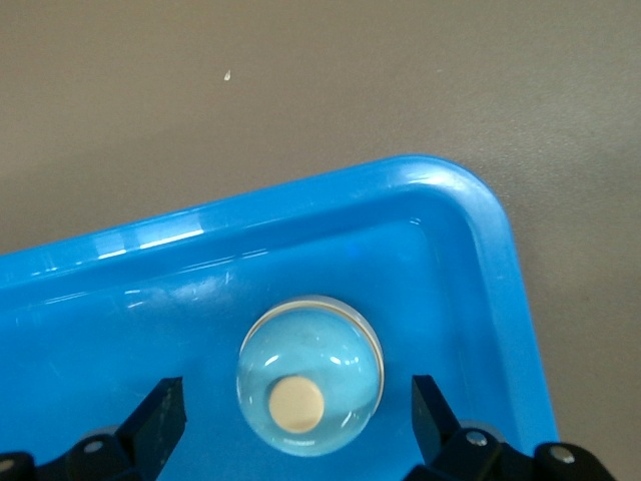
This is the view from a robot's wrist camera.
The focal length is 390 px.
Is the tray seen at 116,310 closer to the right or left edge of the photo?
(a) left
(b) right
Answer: (a)
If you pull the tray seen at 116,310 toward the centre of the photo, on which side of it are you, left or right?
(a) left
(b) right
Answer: (b)
